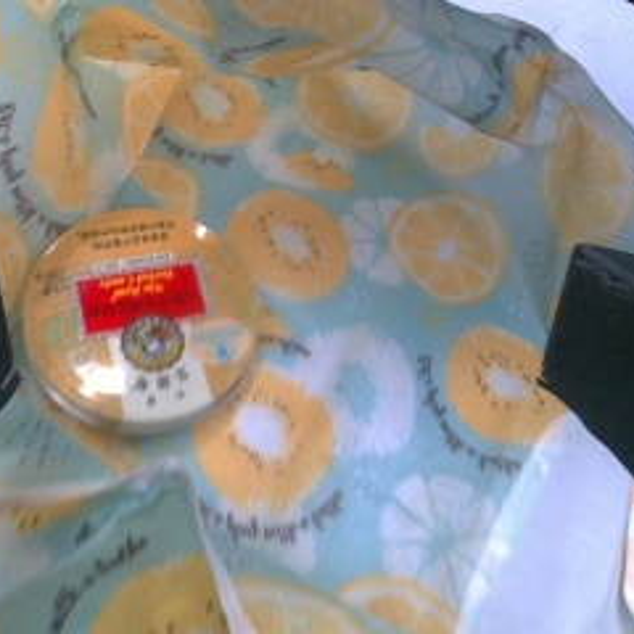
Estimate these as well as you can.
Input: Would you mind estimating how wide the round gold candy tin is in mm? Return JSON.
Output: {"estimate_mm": 68}
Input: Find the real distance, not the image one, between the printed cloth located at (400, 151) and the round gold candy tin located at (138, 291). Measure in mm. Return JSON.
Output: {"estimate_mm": 143}
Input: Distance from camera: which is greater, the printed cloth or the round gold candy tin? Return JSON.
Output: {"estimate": "printed cloth"}
